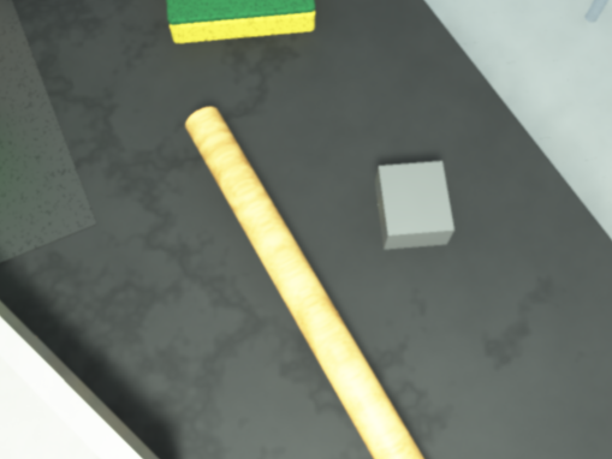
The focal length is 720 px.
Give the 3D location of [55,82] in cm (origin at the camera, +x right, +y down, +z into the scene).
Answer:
(-18.0, -10.6, 51.7)

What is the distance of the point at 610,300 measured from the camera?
18.03 inches

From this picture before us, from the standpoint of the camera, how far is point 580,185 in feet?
4.981

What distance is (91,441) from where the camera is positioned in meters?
0.351

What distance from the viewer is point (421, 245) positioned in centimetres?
47.0

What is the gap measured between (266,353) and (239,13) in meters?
0.238

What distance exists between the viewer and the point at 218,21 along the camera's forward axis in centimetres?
50.9

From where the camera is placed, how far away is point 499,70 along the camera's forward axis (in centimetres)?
162.4

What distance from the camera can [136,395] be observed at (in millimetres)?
435

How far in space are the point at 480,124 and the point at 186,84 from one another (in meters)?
0.210

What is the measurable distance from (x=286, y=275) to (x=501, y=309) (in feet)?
0.456

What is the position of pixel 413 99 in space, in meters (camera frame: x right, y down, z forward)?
(0.076, -0.093, 0.512)

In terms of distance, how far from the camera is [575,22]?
1.673 meters
